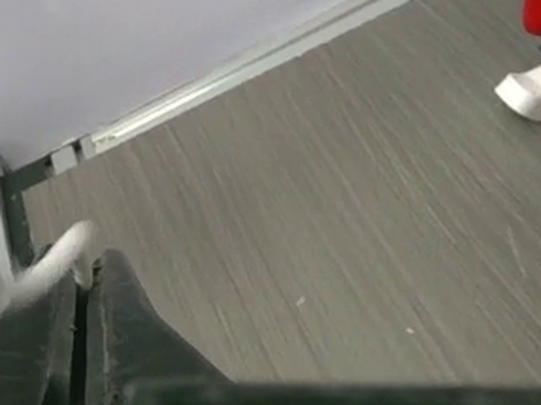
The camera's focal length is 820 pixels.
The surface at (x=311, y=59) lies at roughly 67.8 cm from the camera.
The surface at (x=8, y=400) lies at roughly 7.6 cm from the camera.
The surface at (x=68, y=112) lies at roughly 75.5 cm from the camera.
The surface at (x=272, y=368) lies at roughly 51.1 cm from the camera.
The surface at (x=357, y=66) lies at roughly 65.7 cm from the camera.
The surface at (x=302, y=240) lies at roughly 56.7 cm from the camera.
